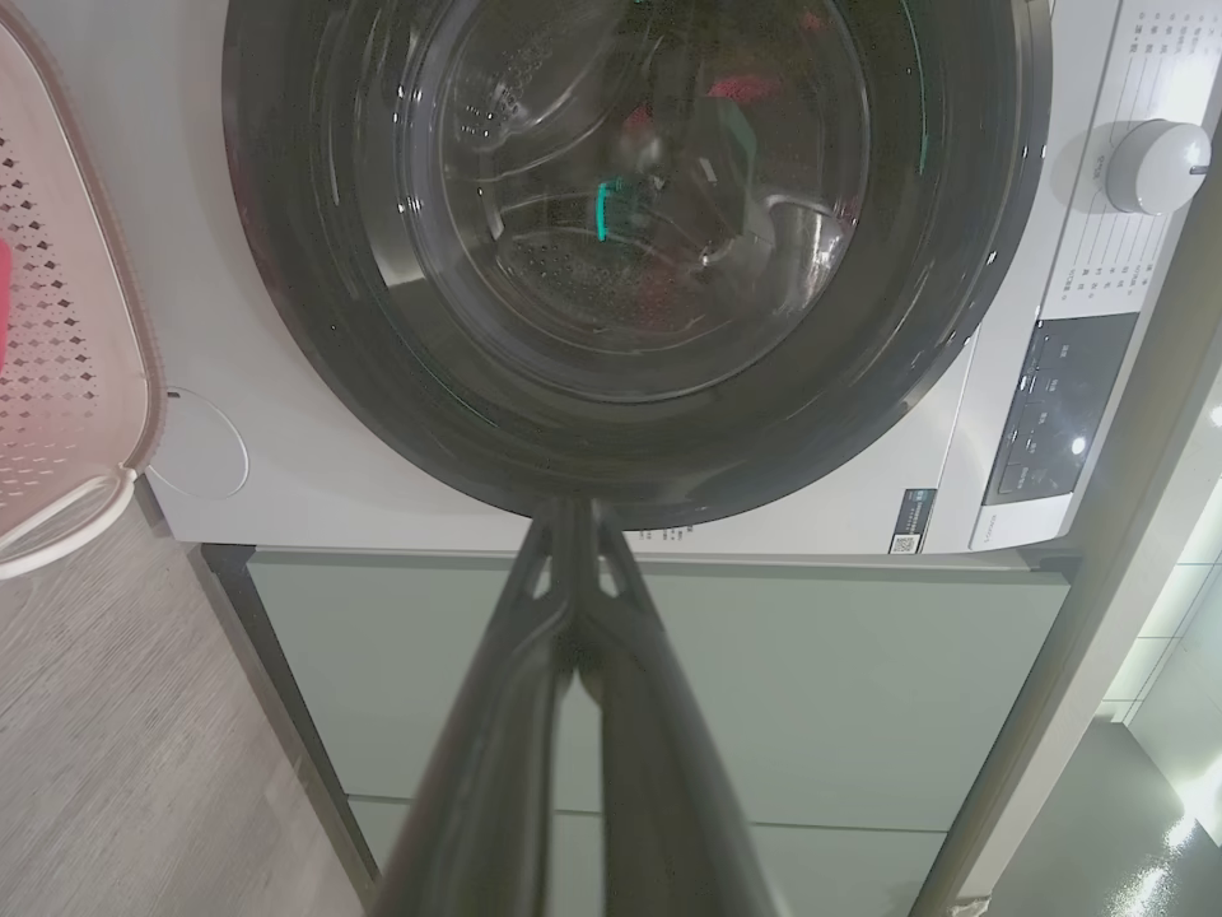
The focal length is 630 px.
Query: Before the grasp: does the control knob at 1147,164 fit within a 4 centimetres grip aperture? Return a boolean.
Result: False
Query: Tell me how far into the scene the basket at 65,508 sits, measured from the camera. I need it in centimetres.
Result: Roughly 38.1 centimetres from the viewpoint.
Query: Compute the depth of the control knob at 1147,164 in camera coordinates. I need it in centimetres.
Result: It's about 37.5 centimetres away.
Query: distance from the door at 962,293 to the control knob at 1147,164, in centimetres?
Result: 14.0 centimetres or so.
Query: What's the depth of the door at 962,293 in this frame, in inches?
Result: It's 15.4 inches away.
